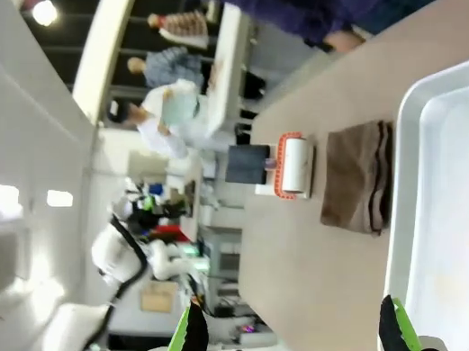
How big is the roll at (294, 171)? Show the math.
Real size ≈ 10.4 cm
Opposite edges: (293, 193), (296, 139)
Size in the image = √((296 − 293)² + (193 − 139)²) = 54 px
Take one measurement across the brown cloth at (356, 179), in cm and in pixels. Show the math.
Real size ≈ 16.0 cm
Opposite edges: (352, 230), (361, 125)
Size in the image = √((361 − 352)² + (230 − 125)²) = 105 px
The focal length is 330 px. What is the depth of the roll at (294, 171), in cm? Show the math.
Distance = focal length × real size / size in the image = 330 × 10.4 / 54 = 63.6 cm
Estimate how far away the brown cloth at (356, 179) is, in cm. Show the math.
Distance = focal length × real size / size in the image = 330 × 16.0 / 105 = 50.3 cm
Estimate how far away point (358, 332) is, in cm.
46.2
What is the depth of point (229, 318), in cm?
227.9
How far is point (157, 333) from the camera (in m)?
5.247
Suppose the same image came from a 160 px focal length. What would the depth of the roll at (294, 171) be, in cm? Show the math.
Distance = focal length × real size / size in the image = 160 × 10.4 / 54 = 30.8 cm
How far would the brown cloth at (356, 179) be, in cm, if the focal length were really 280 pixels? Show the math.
Distance = focal length × real size / size in the image = 280 × 16.0 / 105 = 42.7 cm
